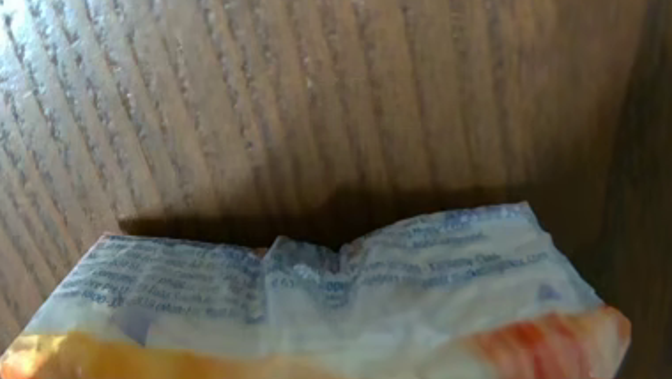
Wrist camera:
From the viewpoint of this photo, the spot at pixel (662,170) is 3.3 in away.
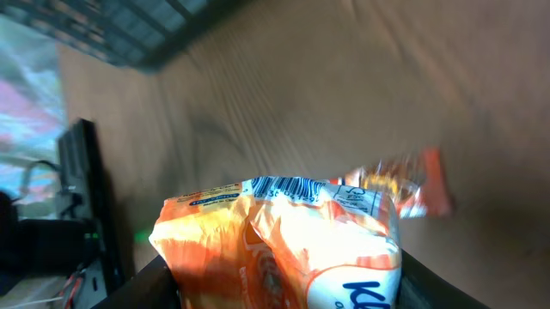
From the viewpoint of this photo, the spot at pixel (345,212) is 2.7 in away.
